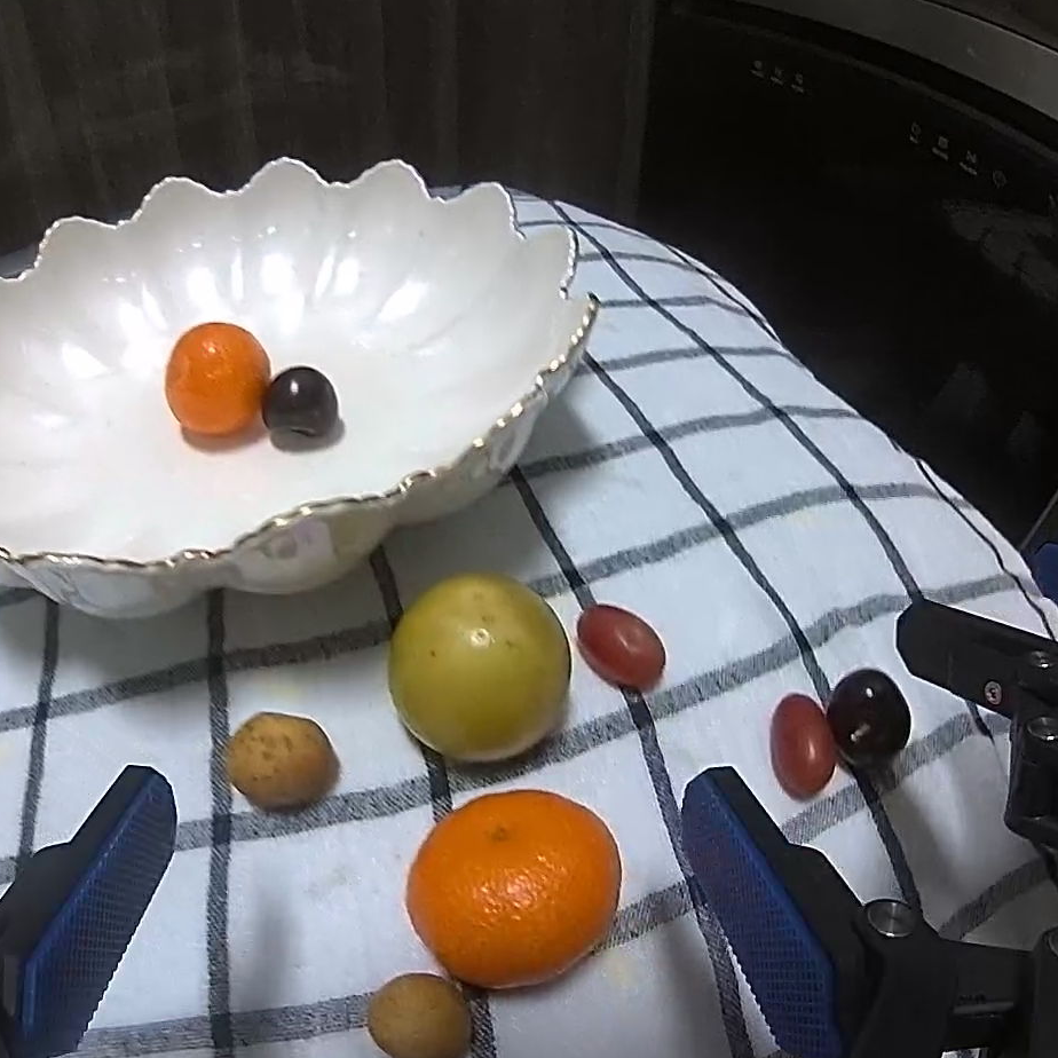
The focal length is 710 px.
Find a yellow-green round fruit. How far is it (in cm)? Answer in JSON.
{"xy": [480, 666], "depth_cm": 16.4}
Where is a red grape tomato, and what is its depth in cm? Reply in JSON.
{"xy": [621, 644], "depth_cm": 19.4}
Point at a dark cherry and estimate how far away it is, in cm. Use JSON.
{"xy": [300, 407], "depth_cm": 25.2}
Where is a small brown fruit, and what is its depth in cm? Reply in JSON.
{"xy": [279, 758], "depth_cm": 16.7}
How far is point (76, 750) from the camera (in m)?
0.19
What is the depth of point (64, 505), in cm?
25.1
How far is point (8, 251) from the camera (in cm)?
57.9
